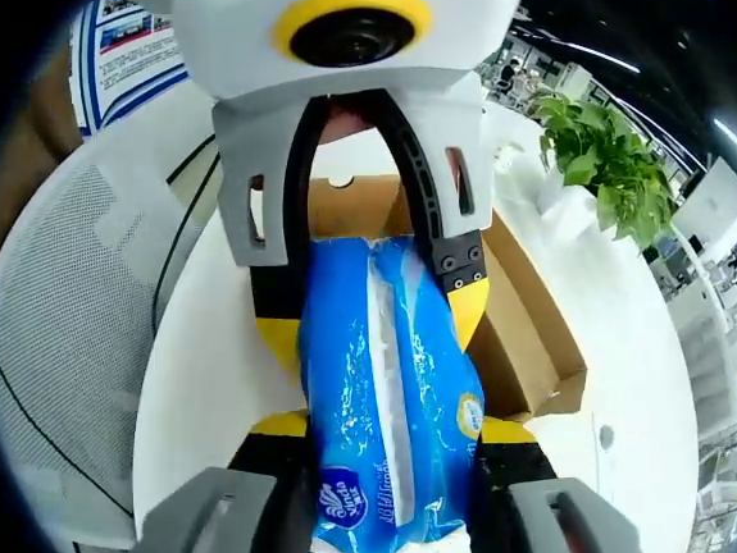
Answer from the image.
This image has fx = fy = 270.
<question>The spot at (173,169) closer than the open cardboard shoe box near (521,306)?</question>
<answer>nope</answer>
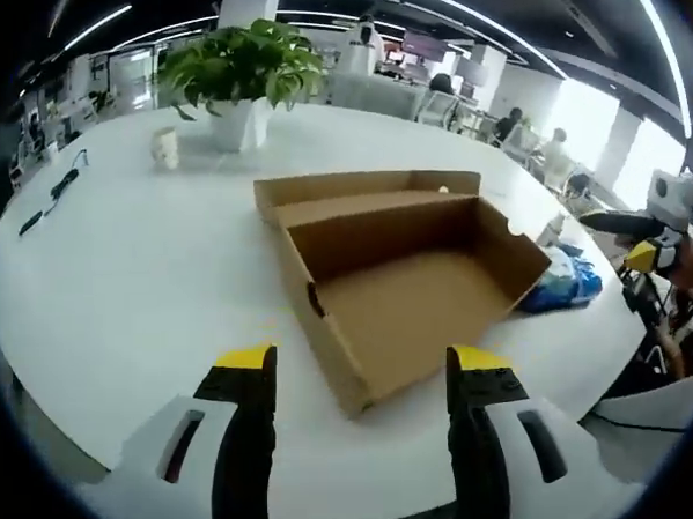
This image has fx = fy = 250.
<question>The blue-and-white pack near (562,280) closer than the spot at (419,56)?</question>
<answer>yep</answer>
